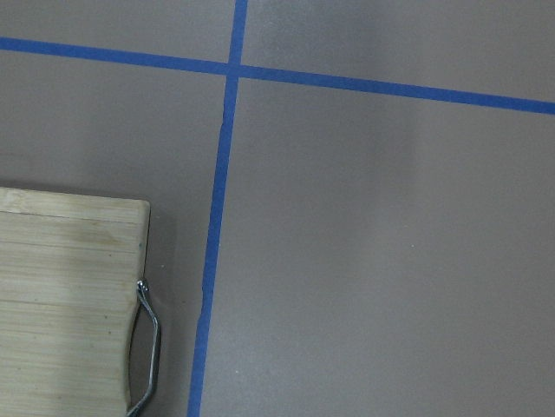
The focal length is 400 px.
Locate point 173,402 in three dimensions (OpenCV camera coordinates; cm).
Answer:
(-8.7, 16.0, 32.9)

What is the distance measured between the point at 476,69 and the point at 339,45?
0.12 meters

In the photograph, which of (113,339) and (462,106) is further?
(462,106)

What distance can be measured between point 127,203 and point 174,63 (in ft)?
0.41

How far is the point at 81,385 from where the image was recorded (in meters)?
0.31

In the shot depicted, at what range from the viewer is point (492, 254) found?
34.3cm

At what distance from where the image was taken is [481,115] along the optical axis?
1.134 feet

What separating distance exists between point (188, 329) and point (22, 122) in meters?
0.22

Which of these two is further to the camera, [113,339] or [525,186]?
[525,186]

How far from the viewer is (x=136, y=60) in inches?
13.23

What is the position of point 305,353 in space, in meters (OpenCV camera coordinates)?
(0.023, 0.122, 0.335)

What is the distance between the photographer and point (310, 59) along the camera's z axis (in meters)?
0.34

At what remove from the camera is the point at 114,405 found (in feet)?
1.03

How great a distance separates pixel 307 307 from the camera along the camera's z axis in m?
0.34

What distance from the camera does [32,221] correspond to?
0.31 m

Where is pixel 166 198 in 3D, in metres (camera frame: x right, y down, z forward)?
(-0.094, -0.007, 0.334)

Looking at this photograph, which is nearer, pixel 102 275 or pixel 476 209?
pixel 102 275

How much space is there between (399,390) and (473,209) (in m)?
0.17

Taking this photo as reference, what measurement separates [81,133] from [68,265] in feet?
0.36

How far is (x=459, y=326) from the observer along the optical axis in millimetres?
340

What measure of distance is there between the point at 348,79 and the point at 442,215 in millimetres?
141
